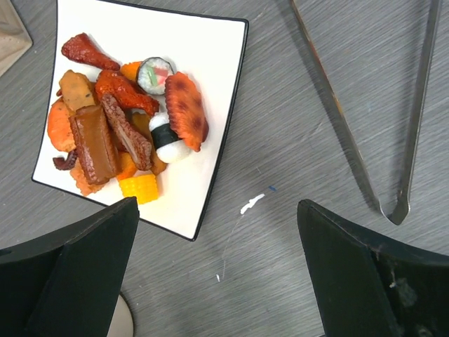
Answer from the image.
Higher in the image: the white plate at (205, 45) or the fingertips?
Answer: the white plate at (205, 45)
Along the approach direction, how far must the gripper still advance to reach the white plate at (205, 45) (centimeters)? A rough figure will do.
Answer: 18 cm
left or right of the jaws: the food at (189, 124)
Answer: left
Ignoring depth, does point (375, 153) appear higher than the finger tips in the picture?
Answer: yes
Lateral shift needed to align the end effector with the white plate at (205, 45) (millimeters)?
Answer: left 13 mm
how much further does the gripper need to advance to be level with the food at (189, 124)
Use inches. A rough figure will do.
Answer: 4 in
